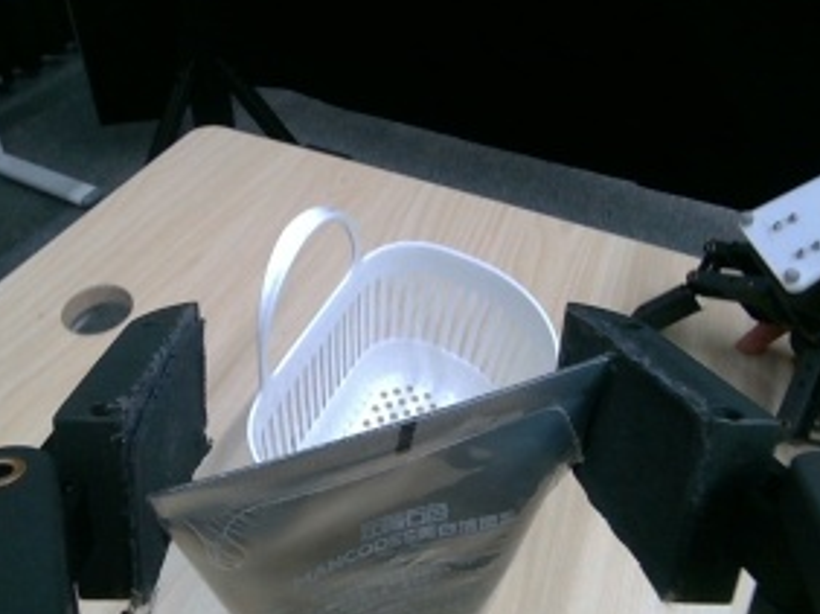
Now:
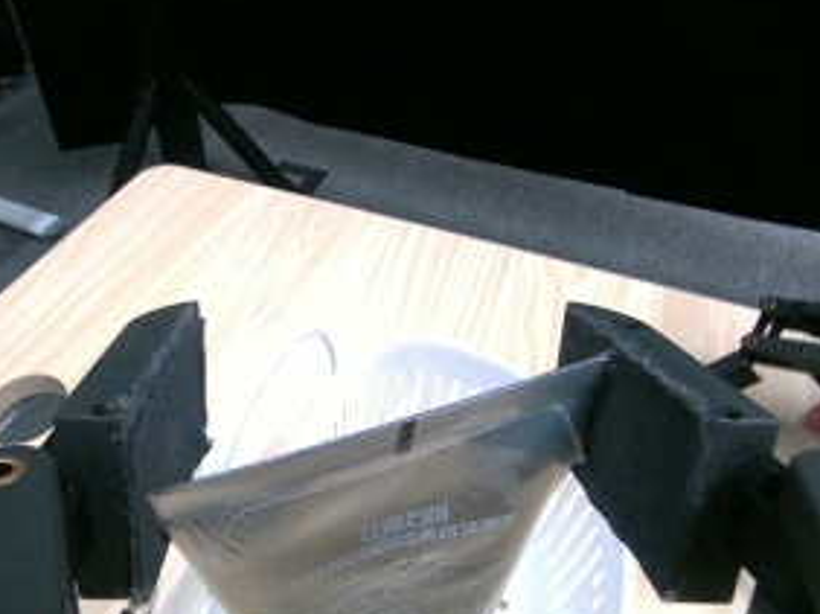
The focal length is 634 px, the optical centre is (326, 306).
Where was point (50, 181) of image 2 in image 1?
[88, 155]
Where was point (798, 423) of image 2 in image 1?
[733, 347]
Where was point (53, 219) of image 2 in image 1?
[91, 189]
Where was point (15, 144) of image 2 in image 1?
[56, 117]
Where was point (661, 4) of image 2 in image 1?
[675, 4]
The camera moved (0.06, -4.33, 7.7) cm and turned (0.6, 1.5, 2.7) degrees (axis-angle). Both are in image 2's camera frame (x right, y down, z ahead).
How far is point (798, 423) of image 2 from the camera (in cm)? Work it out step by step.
Match in image 1: (733, 347)
Lens distortion: small
Without the rotation = (733, 347) rotated by (-0.6, -1.5, -2.7) degrees = (712, 334)
Disparity in y = 334 - 423 = -89 px
Pixels from centre = 334 - 306 = 28 px
Depth = (focal length * move down - pixels from centre * move ahead) / disparity = (634 * (-4.33) - 28 * 7.7) / (-89) = (-2745.22 - 215.6) / (-89) = -2960.82 / (-89) = 33.3 cm
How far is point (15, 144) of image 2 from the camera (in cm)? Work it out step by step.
Match in image 1: (56, 117)
Lens distortion: small
Without the rotation = (56, 117) rotated by (-0.6, -1.5, -2.7) degrees = (28, 135)
Disparity in x = 28 - 15 = 13 px
Pixels from centre = 28 - 326 = -298 px
Depth = (focal length * move right - pixels from centre * move ahead) / disparity = (634 * 0.06 - (-298) * 7.7) / 13 = (38.04 - (-2294.6)) / 13 = 2332.64 / 13 = 179.4 cm
